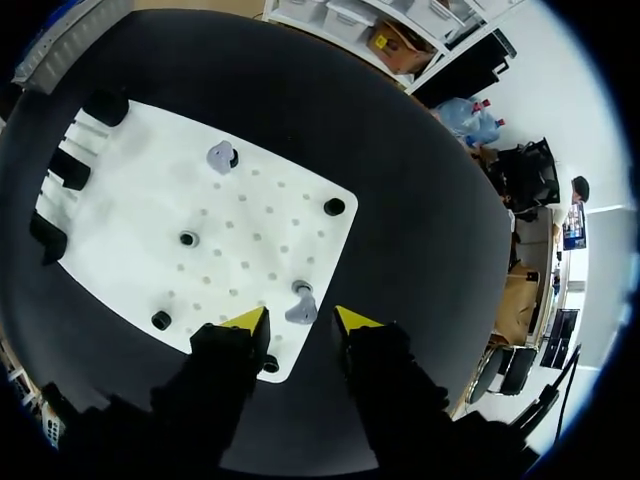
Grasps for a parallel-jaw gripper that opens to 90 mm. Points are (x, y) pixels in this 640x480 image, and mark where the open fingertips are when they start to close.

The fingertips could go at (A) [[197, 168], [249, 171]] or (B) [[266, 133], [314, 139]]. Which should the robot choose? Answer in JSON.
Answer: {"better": "A", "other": "misses"}

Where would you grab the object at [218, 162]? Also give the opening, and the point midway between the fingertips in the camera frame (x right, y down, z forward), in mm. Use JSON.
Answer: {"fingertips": [[197, 168], [249, 170]], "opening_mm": 35, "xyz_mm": [-54, -41, 124]}

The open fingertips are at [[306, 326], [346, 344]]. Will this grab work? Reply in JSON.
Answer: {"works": false, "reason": "misses"}

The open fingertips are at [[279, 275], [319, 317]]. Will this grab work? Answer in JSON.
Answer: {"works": true}

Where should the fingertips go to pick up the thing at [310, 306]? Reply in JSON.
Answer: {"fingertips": [[275, 323], [318, 274]]}

